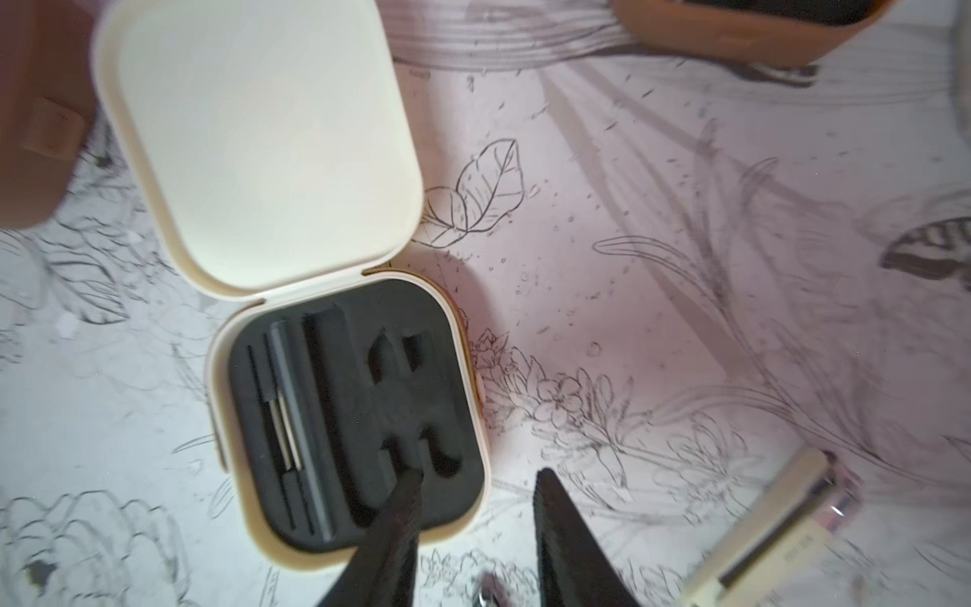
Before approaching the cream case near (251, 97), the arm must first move 0.089 m left and 0.093 m up.
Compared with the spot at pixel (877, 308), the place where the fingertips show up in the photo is lower.
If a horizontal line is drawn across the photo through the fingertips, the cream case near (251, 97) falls above it.
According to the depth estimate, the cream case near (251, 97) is 0.131 m from the camera.
